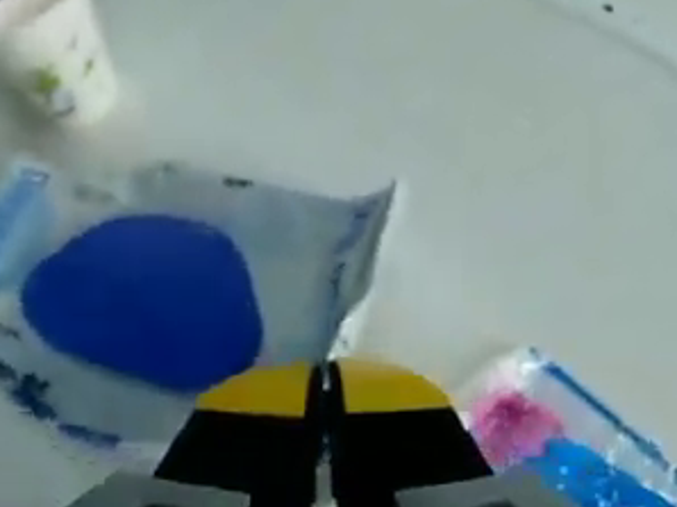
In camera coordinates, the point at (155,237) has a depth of 198 millimeters.
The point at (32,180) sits 210 millimeters from the camera.
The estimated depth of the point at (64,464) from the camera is 164 millimeters.
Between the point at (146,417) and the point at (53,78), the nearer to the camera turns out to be the point at (146,417).
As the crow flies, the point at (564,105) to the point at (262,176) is 159 millimeters.
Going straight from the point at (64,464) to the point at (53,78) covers 196 millimeters.
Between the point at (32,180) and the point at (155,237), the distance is 83 millimeters.
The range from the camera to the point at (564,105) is 222 millimeters.
